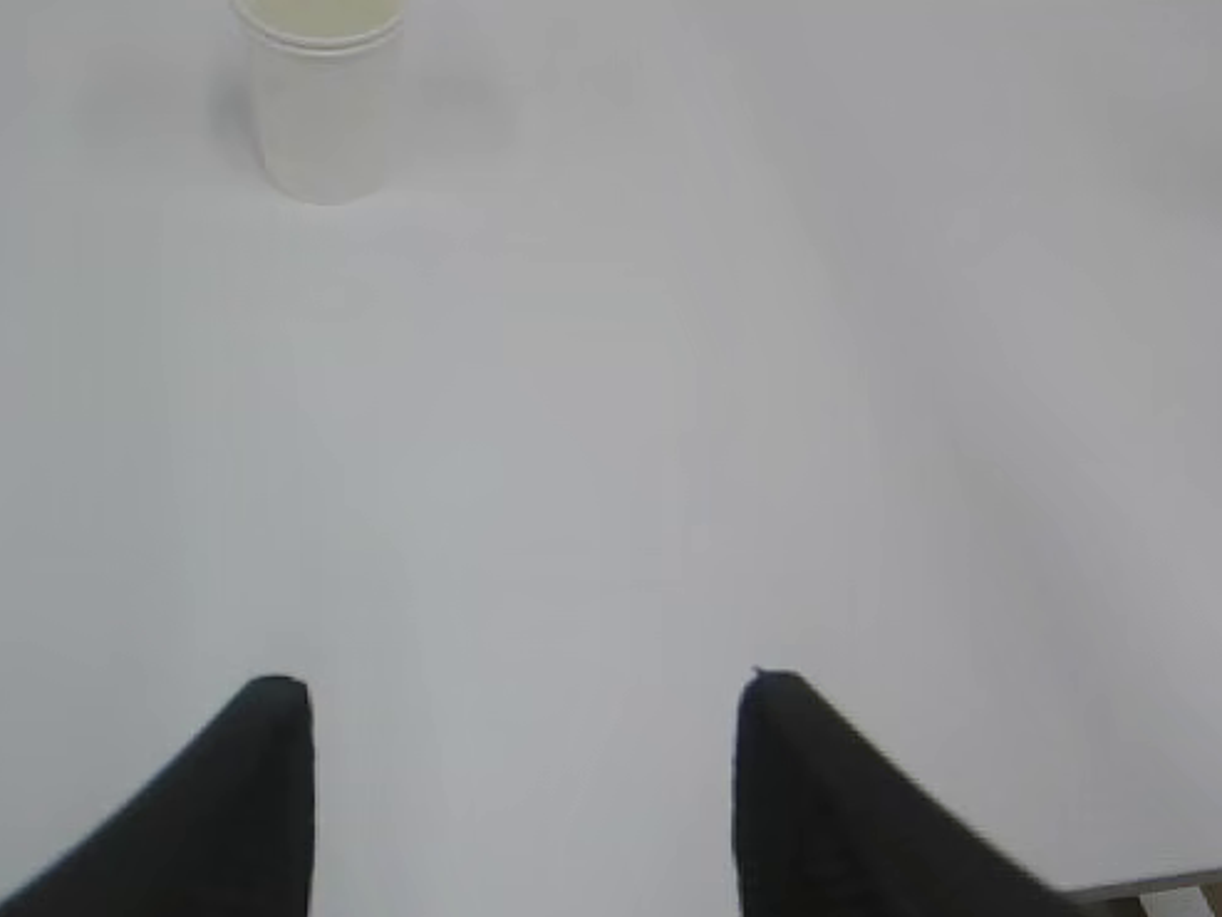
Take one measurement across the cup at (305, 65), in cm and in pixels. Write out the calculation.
Real span ≈ 5.3 cm
Edge pixels: (251, 60), (394, 74)
Span in pixels = sqrt((394 - 251)^2 + (74 - 60)^2) = 144 px
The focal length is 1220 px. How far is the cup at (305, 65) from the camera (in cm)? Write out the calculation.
Depth = focal length * real span / span in pixels = 1220 * 5.3 / 144 = 44.9 cm
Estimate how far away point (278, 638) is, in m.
0.384
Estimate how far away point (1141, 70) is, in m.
0.625
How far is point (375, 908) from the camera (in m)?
0.336
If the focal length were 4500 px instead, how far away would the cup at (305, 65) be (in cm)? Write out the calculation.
Depth = focal length * real span / span in pixels = 4500 * 5.3 / 144 = 165.6 cm
